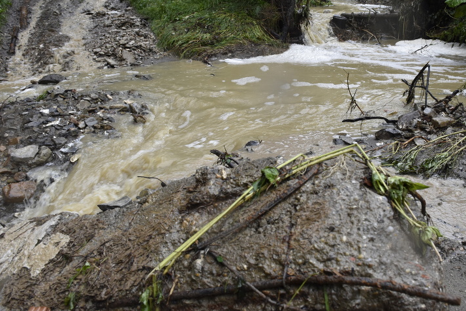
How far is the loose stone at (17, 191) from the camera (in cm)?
371.5
